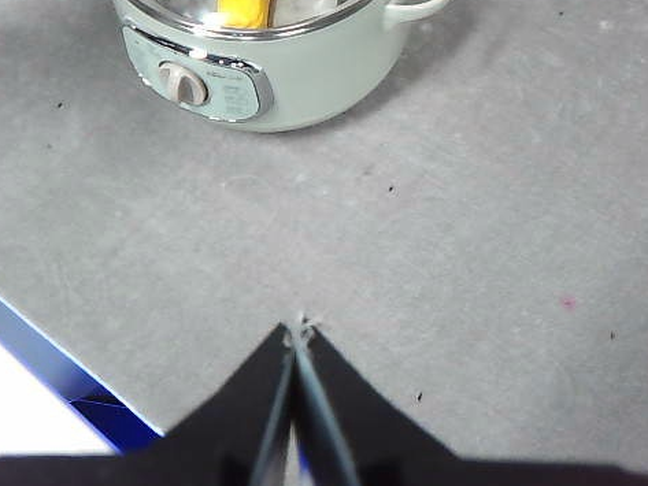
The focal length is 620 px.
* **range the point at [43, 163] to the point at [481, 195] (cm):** 36.7
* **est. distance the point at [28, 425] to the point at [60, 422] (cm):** 2.3
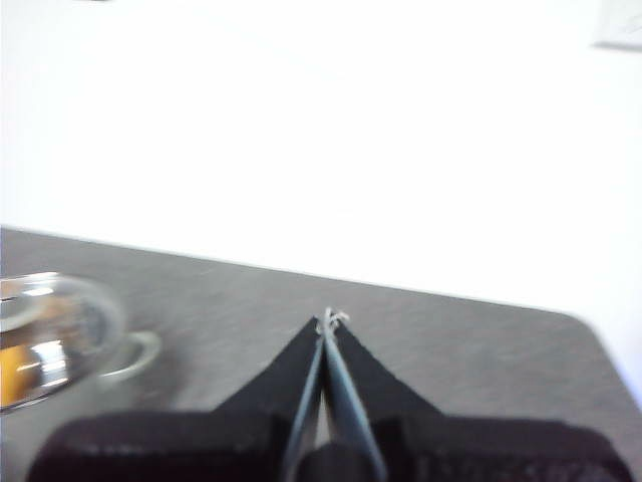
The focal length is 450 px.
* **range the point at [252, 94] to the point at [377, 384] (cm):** 73.9
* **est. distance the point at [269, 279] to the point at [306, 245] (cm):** 9.7
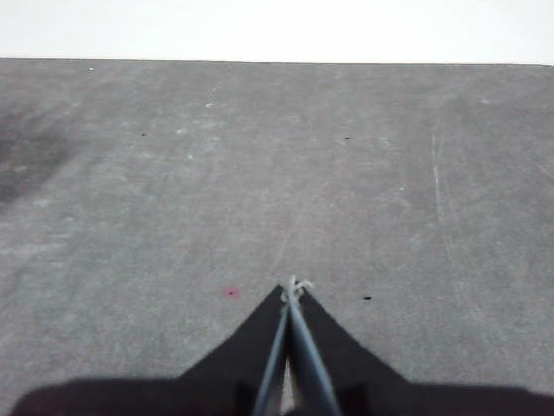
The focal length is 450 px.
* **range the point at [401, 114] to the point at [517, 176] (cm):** 17.0
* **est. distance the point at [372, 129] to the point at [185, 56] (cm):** 36.9
